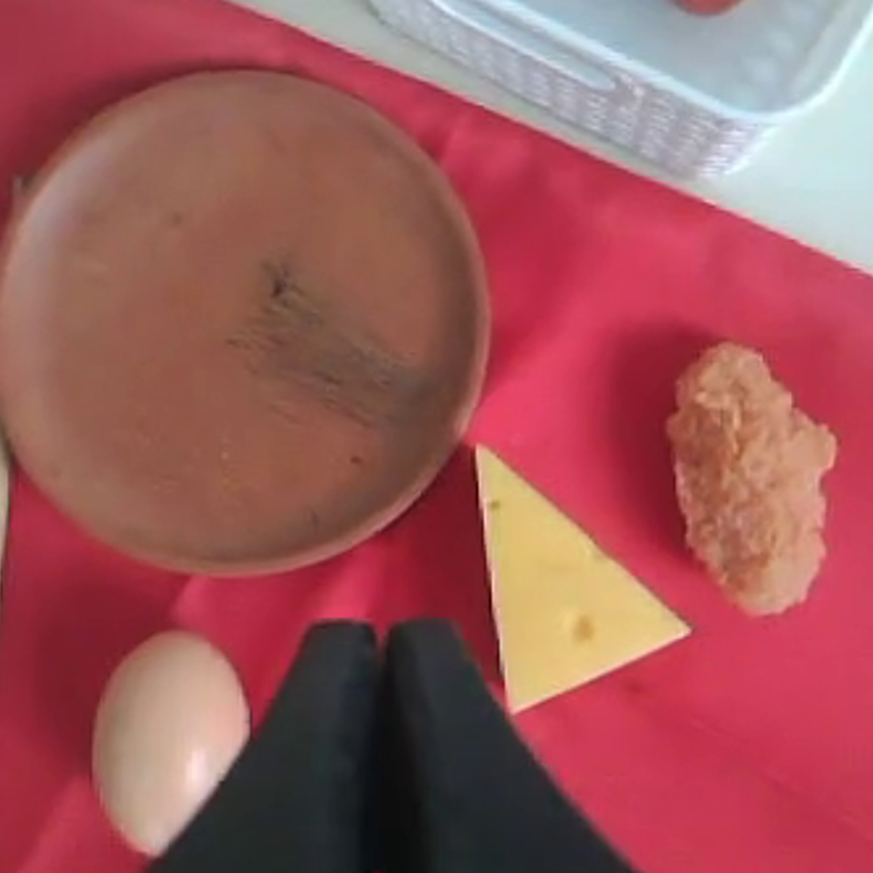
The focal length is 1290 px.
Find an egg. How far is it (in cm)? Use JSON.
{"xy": [172, 737], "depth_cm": 34.3}
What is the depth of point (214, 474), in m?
0.378
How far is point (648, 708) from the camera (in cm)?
35.7
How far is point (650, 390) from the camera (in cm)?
36.6
